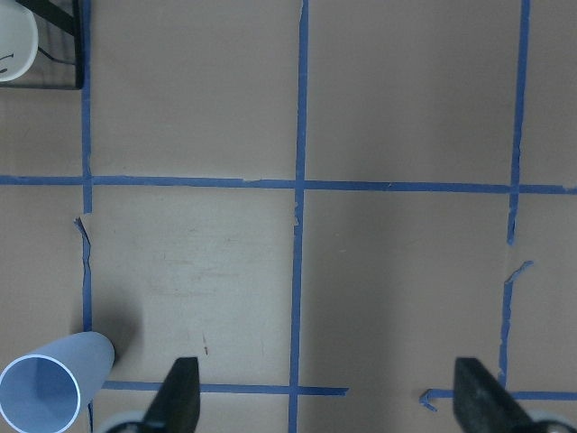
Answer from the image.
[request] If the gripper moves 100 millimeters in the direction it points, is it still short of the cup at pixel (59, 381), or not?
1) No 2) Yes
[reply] 2
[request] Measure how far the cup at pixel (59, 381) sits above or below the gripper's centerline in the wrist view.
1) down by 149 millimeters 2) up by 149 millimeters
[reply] 1
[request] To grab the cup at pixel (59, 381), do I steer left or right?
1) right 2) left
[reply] 2
